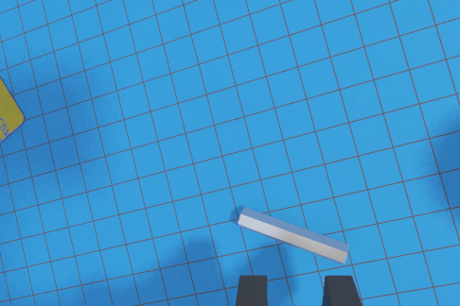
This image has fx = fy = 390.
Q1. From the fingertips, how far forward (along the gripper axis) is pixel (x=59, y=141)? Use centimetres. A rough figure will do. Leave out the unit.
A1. 6

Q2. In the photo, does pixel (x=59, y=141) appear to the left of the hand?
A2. yes

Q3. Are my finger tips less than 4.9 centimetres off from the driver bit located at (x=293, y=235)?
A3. yes

